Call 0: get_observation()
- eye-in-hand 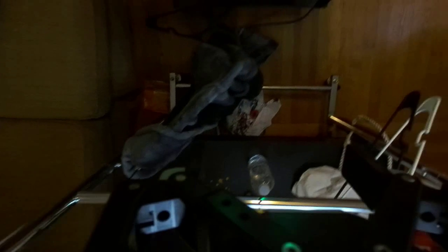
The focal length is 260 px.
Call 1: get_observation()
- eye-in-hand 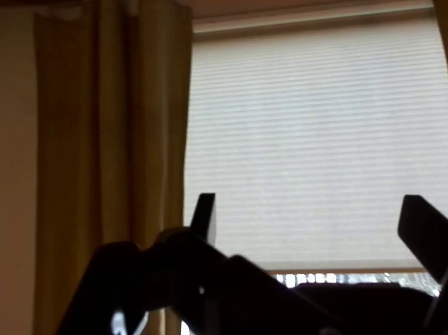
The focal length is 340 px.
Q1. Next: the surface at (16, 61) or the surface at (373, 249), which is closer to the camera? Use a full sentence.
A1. The surface at (16, 61) and the surface at (373, 249) differ in depth, and the closer of them is the surface at (373, 249).

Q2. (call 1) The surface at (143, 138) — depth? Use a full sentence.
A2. Relative to the camera, the surface at (143, 138) sits at a depth of 110.5 cm.

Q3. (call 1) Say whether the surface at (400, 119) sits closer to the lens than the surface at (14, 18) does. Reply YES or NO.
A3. YES

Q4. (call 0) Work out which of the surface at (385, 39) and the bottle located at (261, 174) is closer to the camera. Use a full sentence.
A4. Between the surface at (385, 39) and the bottle located at (261, 174), the one that comes first in depth is the bottle located at (261, 174).

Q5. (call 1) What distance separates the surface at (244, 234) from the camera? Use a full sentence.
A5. The surface at (244, 234) has a depth from the camera of 116.3 cm.

